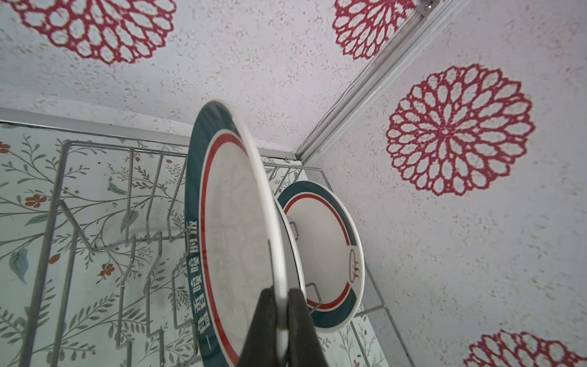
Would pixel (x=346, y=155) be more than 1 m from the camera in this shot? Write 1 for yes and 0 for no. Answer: 0
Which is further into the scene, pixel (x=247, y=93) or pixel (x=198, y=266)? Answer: pixel (x=247, y=93)
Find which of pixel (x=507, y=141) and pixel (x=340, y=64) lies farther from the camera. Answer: pixel (x=340, y=64)
